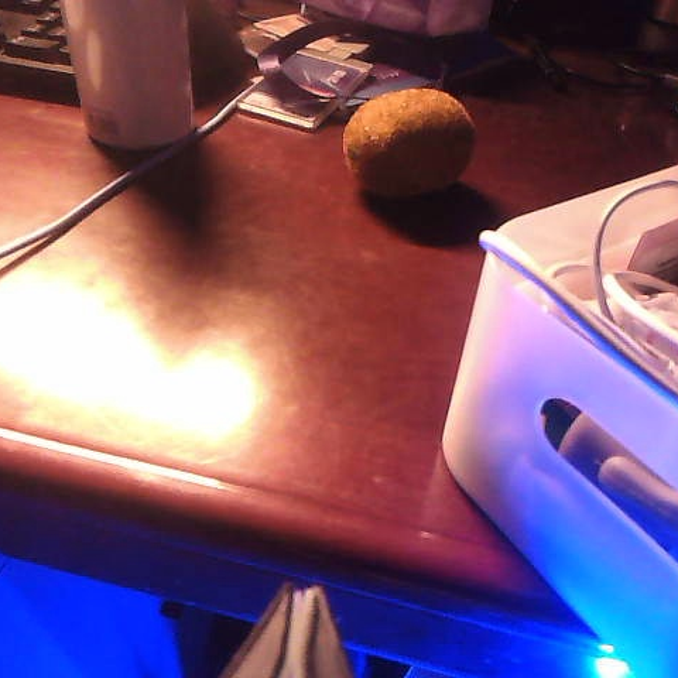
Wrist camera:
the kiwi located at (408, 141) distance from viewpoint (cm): 33
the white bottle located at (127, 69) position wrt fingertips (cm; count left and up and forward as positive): (12, 4, 32)
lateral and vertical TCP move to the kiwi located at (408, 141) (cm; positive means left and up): (-3, 1)
